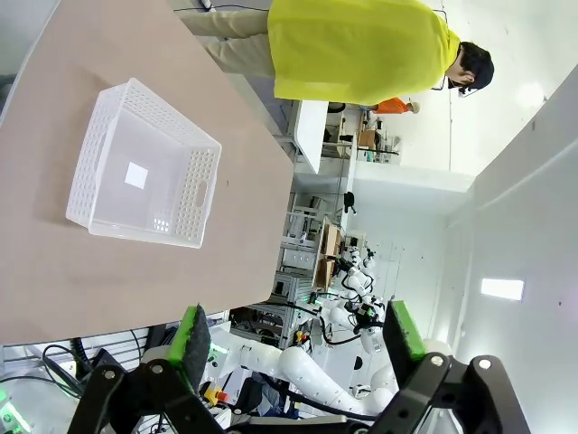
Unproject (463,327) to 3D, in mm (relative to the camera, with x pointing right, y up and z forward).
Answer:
(2143, -1304, 3469)

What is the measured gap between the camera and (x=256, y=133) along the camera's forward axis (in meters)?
0.973

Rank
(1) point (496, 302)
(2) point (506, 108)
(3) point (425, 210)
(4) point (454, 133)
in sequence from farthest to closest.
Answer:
(3) point (425, 210) > (4) point (454, 133) > (2) point (506, 108) > (1) point (496, 302)

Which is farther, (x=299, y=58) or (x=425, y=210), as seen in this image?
(x=425, y=210)

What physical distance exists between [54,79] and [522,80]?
4.439m

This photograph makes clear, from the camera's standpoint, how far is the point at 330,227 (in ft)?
8.694

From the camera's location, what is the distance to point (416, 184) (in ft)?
13.964

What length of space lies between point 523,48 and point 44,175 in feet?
14.927

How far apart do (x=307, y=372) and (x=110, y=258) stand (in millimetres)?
813

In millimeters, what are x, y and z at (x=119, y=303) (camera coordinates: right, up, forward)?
(-300, -146, 516)

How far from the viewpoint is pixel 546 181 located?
206.7 centimetres

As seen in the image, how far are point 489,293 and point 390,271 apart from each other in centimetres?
187.2

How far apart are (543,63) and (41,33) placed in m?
4.280

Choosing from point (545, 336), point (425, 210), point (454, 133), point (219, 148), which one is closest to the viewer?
point (219, 148)

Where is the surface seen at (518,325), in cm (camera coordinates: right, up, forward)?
(197.7, -89.2, 222.0)

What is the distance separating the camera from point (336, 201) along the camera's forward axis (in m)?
4.606

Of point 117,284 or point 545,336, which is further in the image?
point 545,336

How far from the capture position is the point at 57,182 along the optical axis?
0.363 meters

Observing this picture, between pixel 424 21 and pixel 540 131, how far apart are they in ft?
7.061

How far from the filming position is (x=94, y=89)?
0.390 m

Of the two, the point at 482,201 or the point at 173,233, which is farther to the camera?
the point at 482,201

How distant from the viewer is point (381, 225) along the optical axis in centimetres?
484.9

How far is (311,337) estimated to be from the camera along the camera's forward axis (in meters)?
2.876
